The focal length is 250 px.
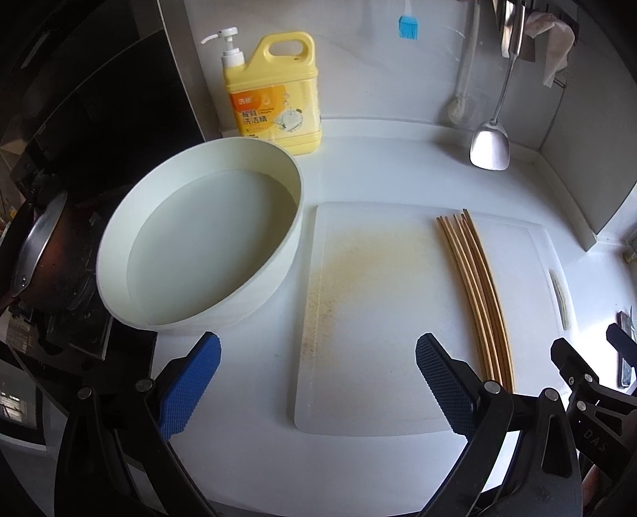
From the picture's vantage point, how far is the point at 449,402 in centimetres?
7.1

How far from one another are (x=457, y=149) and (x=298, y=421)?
530 millimetres

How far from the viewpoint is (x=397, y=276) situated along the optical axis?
10.12 inches

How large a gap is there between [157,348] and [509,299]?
0.436 m

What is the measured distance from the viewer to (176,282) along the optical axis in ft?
0.848

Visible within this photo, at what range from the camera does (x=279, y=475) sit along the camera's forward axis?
16.9cm

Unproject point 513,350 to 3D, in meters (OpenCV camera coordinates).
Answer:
(0.220, 0.095, 0.198)

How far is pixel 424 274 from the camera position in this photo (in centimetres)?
25.5

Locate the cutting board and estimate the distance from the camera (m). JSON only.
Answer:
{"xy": [370, 318], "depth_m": 0.236}

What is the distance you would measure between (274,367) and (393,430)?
132mm

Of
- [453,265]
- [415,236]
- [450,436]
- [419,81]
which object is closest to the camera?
[450,436]

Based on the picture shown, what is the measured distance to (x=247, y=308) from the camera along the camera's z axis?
226 millimetres

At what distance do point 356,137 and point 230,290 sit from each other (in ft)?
1.203

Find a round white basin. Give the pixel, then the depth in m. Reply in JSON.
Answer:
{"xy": [199, 245], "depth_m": 0.282}

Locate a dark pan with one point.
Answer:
(44, 258)

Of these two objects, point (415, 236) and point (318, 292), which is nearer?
point (318, 292)

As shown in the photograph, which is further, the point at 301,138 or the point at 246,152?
the point at 301,138

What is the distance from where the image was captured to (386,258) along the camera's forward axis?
0.270 meters

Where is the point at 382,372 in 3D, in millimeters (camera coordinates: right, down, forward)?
(60, 99, 209)

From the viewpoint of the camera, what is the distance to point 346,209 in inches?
12.27
